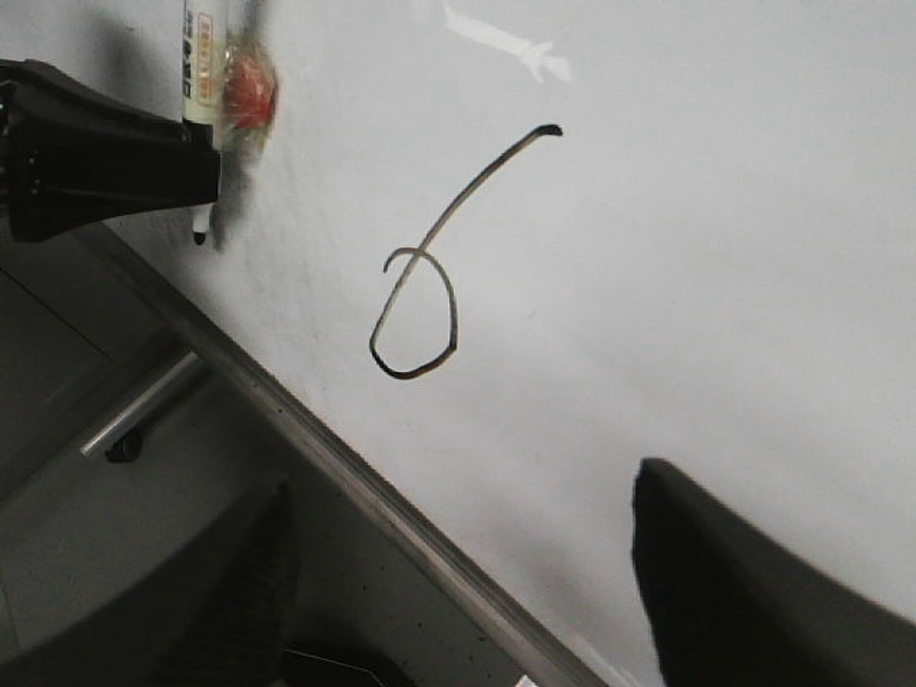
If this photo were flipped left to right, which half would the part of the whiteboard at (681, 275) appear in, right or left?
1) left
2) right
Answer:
1)
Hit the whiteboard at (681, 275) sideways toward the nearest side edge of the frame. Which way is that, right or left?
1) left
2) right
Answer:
2)
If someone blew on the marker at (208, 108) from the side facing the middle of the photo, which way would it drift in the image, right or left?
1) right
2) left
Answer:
2)
